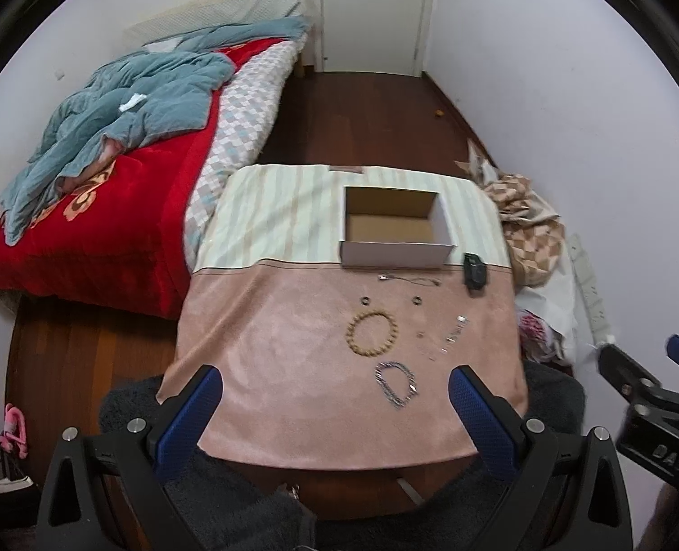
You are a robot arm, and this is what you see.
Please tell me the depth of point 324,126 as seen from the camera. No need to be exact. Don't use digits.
Five feet.

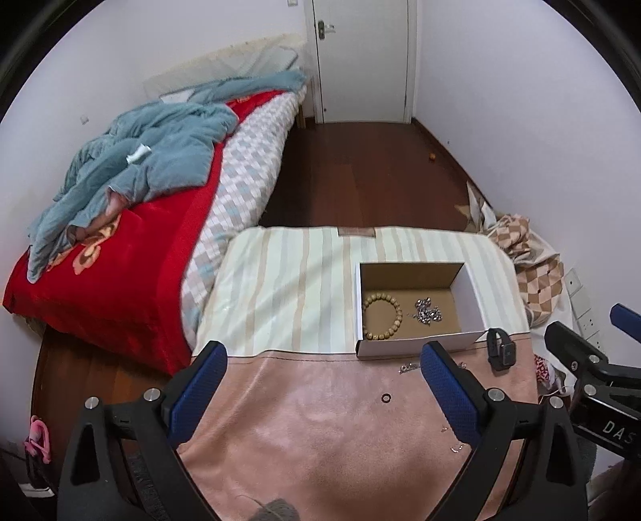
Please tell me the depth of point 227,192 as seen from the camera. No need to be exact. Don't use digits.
Two feet.

